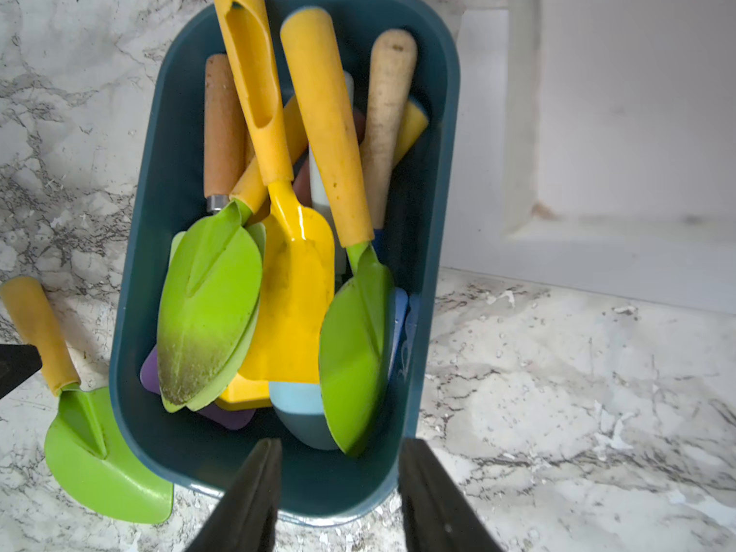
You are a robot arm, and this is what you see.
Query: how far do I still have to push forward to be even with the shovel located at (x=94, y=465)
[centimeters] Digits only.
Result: 8.0
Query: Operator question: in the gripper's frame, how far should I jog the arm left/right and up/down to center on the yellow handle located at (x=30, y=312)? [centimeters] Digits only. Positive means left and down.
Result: [23.2, 4.6]
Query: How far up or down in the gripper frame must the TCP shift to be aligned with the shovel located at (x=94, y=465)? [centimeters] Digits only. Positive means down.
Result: 11.7
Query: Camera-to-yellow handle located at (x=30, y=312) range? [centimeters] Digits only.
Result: 24.9
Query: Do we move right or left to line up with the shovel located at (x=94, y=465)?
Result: left
